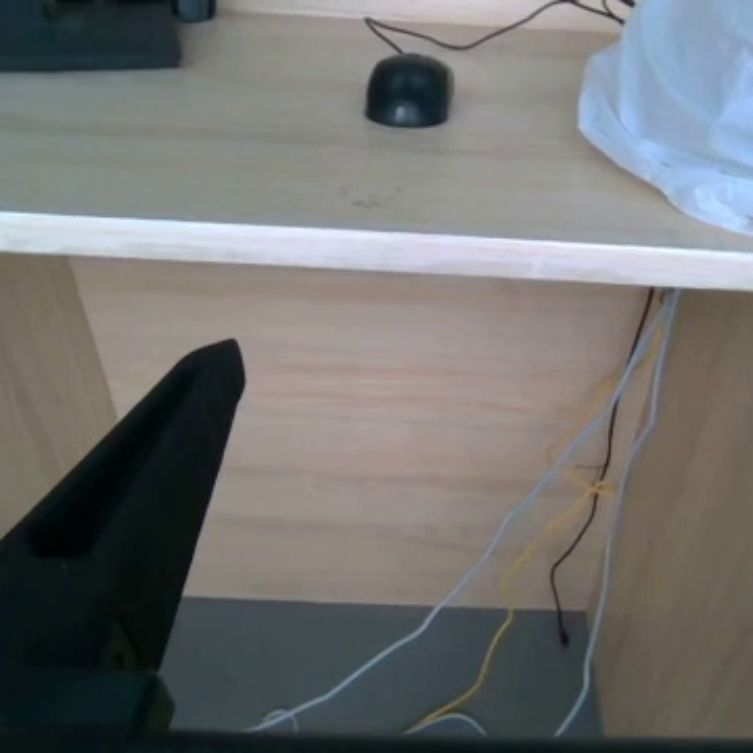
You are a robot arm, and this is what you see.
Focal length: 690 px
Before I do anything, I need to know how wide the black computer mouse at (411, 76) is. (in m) Something like 0.050 metres.
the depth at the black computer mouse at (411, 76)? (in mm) 411 millimetres, roughly.
